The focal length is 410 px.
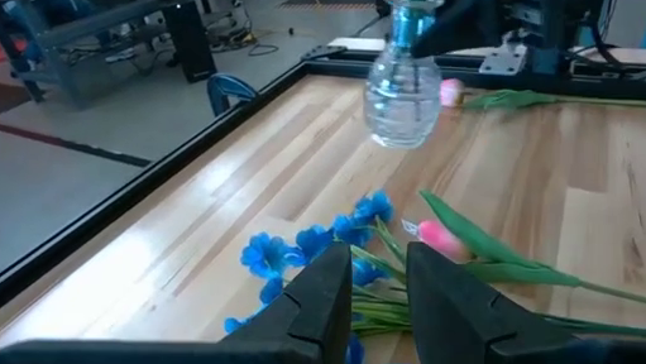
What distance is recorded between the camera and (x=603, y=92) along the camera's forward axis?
1.600 feet

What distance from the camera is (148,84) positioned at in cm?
346.2

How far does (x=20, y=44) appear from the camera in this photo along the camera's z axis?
3475mm

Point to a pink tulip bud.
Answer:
(440, 239)

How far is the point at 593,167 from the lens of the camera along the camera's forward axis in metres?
0.387

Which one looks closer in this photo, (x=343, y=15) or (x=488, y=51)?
(x=488, y=51)

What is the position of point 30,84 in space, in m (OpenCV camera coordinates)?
(-2.448, -0.821, 3.570)

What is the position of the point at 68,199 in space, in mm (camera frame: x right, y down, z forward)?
(-1345, 92, 2233)

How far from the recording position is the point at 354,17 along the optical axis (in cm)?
407.5

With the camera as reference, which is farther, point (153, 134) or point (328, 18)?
point (328, 18)

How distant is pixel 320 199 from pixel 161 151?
2292 millimetres

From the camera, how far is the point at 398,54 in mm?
360

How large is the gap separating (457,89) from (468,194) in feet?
0.607

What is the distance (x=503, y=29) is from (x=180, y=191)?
1.192 ft

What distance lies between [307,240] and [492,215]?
17.4 centimetres

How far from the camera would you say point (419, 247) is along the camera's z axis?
0.099 metres

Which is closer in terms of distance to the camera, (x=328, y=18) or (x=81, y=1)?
(x=81, y=1)

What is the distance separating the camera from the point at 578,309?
26.9 centimetres
